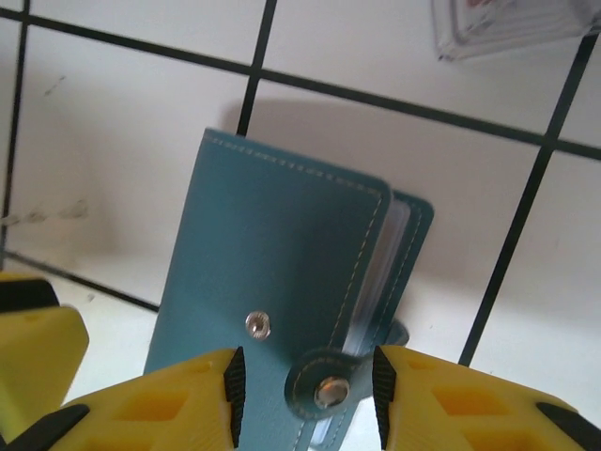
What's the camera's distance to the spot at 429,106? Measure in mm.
~121 millimeters
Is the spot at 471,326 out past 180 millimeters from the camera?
no
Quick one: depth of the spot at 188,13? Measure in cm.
~13.4 centimeters
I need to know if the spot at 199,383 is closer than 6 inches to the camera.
yes
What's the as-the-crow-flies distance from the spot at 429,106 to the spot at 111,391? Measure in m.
~0.118 meters
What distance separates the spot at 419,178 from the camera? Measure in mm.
~125 millimeters
